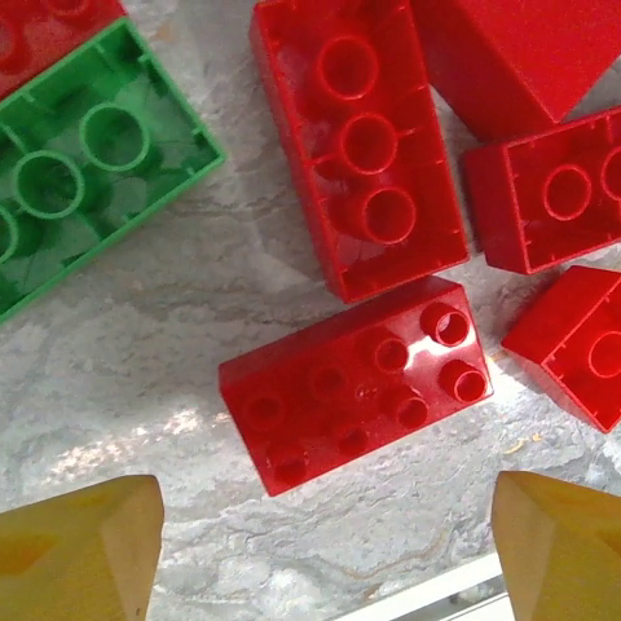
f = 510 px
In a y-up frame laid over the photo, is the y component of the offset vector from the red lego at (330, 393) toward the green lego at (88, 149) positive or negative?
Positive
Which direction would be a mistaken instruction for sliding from the red lego at (330, 393) over to the green lego at (88, 149) in this image, right or left?
Right
Which side of the photo, bottom or top, should a crop start from so that the red lego at (330, 393) disappears before the green lego at (88, 149)?
Bottom
In the camera image, is it false that the red lego at (330, 393) isn't on the green lego at (88, 149)'s left?
No
